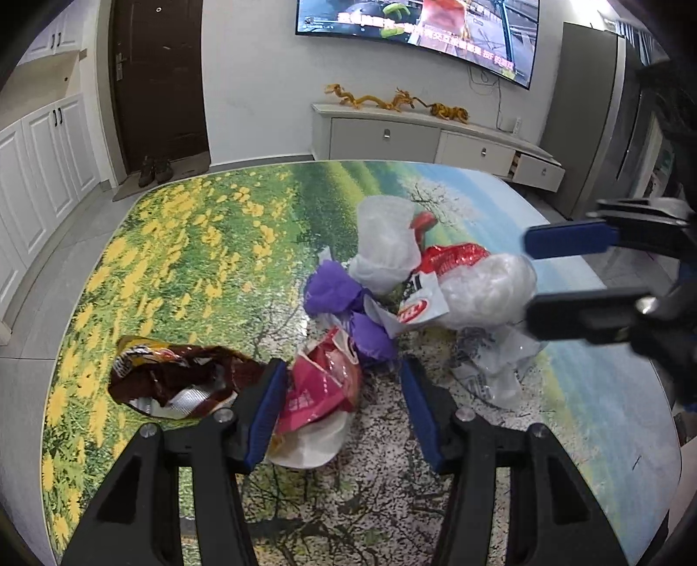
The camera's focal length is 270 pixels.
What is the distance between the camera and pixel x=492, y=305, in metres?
Looks like 0.108 metres.
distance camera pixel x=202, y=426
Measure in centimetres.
It's about 6.7 centimetres away.
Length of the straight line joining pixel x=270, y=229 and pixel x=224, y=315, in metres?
Just about 0.098 metres.
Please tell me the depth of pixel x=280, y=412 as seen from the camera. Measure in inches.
4.1 inches, roughly.
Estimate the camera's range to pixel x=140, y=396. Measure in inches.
Depth: 4.1 inches.
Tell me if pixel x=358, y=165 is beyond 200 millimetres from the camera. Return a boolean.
True
